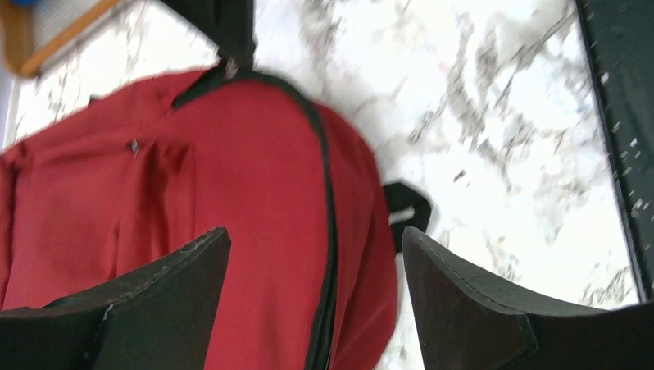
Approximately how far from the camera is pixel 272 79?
0.258 metres

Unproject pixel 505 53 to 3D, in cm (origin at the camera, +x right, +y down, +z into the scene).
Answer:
(13.6, -10.0, 26.8)

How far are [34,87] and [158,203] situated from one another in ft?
1.267

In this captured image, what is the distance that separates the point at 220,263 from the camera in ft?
0.447

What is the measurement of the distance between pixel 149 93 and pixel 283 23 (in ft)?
0.504

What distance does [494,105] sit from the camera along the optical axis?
10.37 inches

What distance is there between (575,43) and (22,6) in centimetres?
73.3

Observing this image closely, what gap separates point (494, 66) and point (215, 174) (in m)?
0.240

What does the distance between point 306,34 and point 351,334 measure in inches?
10.73

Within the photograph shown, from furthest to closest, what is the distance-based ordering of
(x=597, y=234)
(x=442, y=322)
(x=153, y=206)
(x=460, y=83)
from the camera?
(x=153, y=206)
(x=460, y=83)
(x=597, y=234)
(x=442, y=322)

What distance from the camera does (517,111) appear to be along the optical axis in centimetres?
25.6

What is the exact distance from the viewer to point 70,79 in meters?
0.500

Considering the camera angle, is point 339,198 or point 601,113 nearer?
point 339,198

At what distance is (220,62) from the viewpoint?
0.300 m

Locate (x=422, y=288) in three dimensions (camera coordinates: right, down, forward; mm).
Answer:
(32, 34, 117)

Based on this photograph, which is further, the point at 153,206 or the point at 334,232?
the point at 153,206

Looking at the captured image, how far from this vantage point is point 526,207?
242mm

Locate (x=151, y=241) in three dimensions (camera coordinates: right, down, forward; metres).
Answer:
(-0.155, 0.050, 0.314)

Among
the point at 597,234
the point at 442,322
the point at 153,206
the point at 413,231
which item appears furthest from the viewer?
the point at 153,206

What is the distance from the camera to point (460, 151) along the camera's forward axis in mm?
267

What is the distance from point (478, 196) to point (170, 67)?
36.5cm

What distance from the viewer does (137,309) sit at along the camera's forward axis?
0.078m

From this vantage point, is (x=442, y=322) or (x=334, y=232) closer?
(x=442, y=322)
